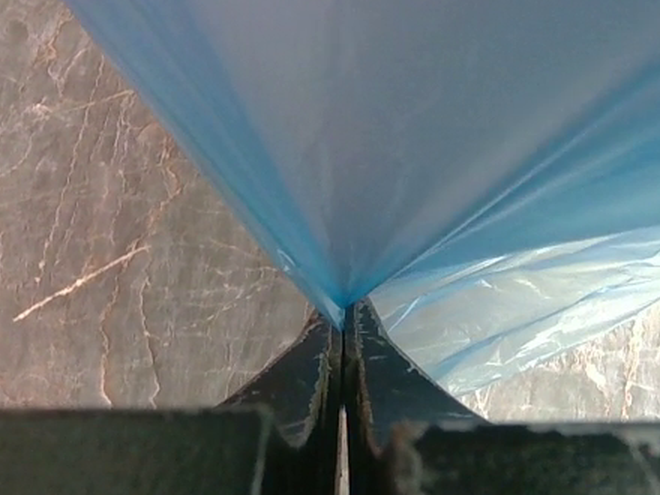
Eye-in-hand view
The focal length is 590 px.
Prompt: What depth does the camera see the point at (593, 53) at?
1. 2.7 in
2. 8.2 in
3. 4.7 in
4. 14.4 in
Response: 2

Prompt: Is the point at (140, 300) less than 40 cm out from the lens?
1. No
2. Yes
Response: 2

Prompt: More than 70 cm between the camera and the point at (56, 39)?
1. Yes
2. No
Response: 2

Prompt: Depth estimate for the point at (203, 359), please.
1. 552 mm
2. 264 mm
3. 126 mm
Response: 2

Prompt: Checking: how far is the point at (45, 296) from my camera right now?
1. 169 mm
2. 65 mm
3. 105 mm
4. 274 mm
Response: 4

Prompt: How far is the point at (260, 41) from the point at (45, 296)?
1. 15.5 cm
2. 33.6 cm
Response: 1

